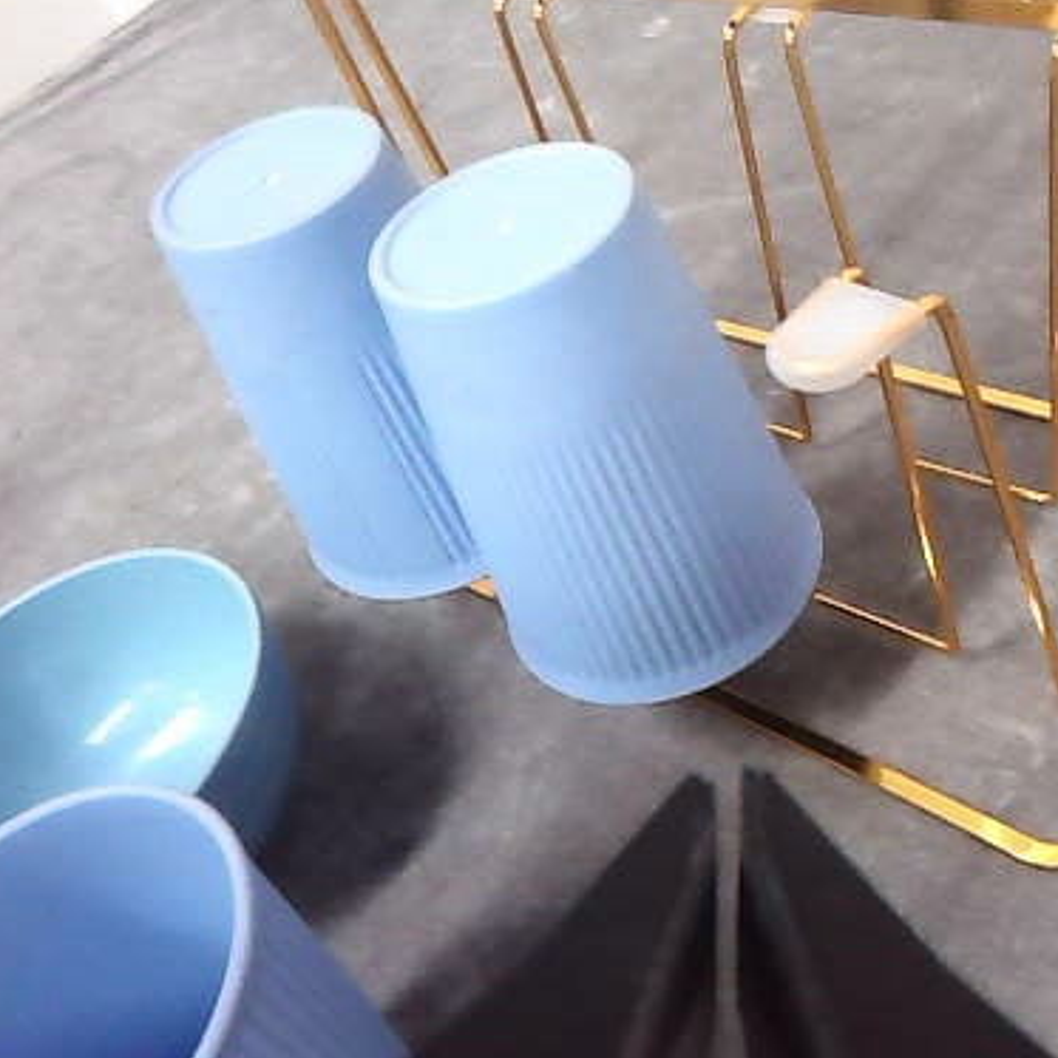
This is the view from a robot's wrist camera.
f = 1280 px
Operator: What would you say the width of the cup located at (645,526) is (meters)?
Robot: about 0.065 meters
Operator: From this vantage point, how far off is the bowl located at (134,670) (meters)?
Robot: about 0.378 meters
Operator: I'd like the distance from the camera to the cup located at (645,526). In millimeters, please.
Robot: about 269 millimeters
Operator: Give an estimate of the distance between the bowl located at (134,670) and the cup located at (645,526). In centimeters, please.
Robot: about 19.5 centimeters
